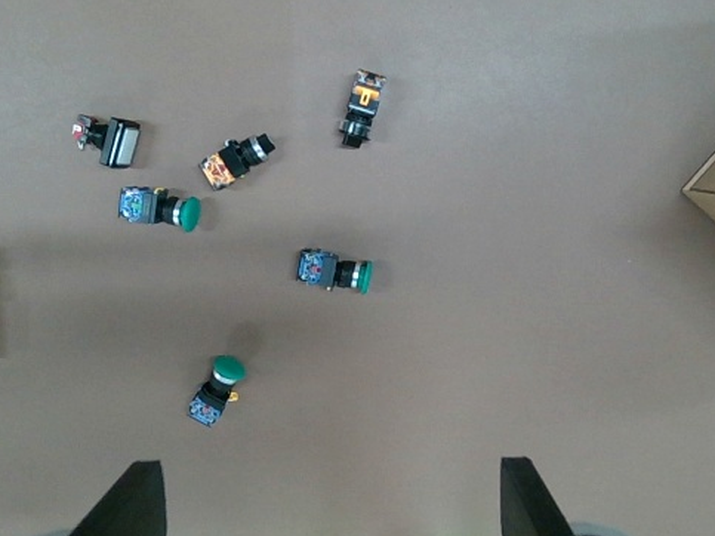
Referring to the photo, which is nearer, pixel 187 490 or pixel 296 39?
pixel 296 39

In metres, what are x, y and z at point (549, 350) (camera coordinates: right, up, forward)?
(0.222, -0.095, 0.655)

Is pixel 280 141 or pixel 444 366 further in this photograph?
pixel 444 366

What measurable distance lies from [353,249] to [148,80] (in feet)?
0.92

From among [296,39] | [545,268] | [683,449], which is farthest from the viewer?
[683,449]

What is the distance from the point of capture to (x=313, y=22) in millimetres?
585

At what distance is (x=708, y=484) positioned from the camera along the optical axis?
68.6cm

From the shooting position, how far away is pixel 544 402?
0.67m

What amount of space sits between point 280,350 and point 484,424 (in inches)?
10.10

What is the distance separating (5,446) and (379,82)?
62.0 cm

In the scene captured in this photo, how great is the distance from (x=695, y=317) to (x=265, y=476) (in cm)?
53.7

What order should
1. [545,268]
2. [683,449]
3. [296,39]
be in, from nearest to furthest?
[296,39] < [545,268] < [683,449]

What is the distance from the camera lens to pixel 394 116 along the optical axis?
60.3cm

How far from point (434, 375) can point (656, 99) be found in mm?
384

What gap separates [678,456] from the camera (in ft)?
2.23

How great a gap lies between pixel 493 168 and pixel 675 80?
0.21 m

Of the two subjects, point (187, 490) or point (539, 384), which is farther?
point (187, 490)

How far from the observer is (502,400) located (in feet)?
2.20

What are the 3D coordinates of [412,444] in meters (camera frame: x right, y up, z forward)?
(0.066, -0.212, 0.687)

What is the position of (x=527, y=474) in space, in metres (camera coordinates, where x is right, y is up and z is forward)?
(0.040, -0.049, 0.135)

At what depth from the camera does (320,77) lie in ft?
1.96

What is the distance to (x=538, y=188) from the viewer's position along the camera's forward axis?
2.017ft

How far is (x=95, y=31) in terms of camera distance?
595 millimetres
